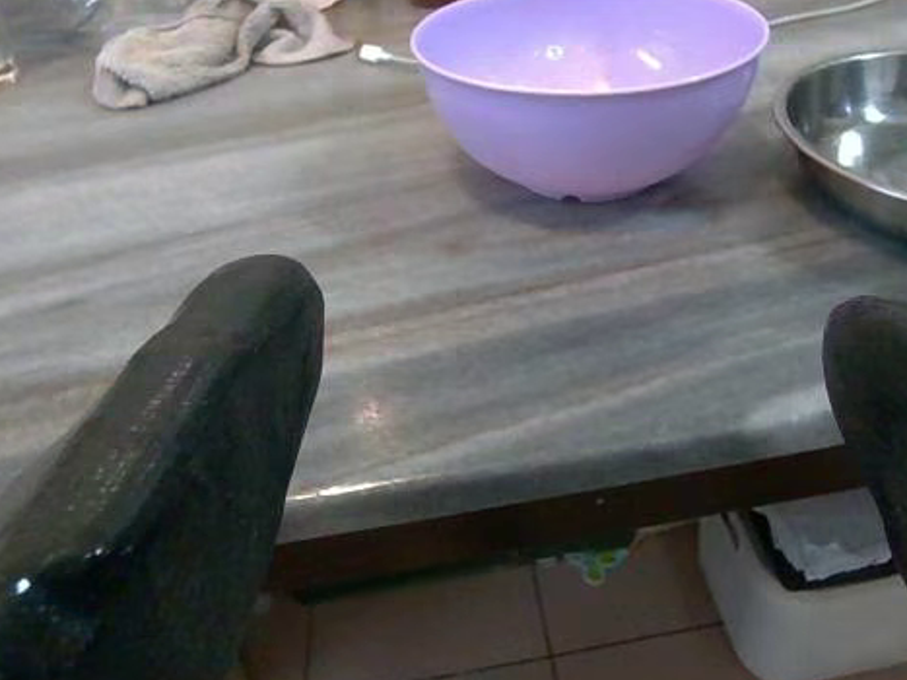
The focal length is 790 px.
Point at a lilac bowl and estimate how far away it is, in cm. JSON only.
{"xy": [632, 111], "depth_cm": 25.4}
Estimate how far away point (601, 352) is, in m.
0.238
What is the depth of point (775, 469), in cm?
22.1
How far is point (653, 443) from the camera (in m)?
0.211
